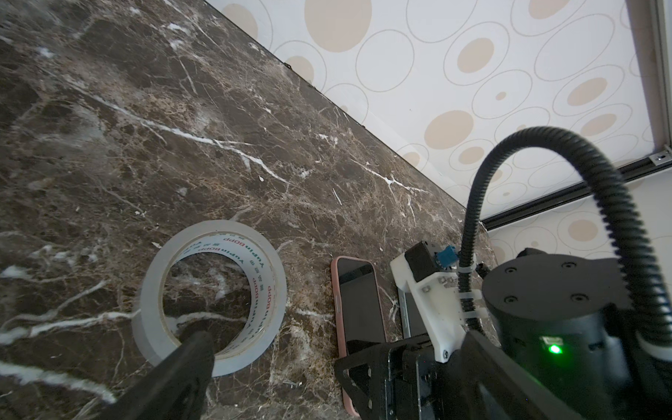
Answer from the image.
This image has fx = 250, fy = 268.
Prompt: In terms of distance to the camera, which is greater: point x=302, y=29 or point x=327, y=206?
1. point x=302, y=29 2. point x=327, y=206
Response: 1.

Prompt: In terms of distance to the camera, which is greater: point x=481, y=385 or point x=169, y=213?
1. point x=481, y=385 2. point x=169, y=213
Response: 2.

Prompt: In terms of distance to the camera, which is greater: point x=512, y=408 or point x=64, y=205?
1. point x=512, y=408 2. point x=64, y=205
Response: 2.

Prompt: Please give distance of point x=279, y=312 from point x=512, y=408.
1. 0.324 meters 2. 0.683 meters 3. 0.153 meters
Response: 3.

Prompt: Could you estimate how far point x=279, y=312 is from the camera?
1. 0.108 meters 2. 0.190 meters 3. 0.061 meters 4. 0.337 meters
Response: 2.

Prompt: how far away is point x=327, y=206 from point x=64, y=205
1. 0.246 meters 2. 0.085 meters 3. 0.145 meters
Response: 1.

